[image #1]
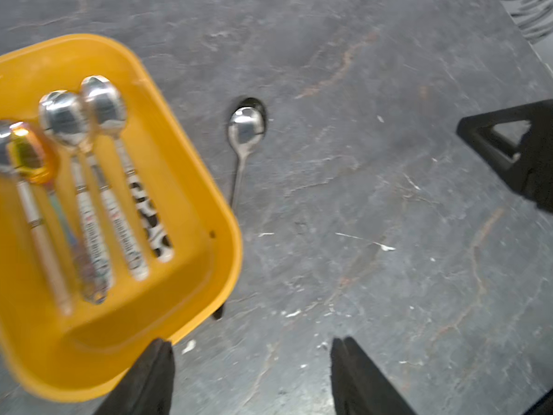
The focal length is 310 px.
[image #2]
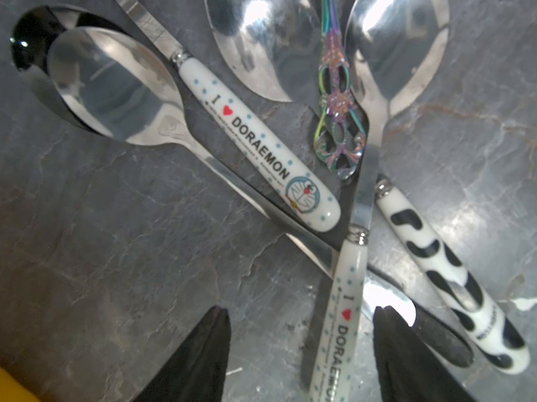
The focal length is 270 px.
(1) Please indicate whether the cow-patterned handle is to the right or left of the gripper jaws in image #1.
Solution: left
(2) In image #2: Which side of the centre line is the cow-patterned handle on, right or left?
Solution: right
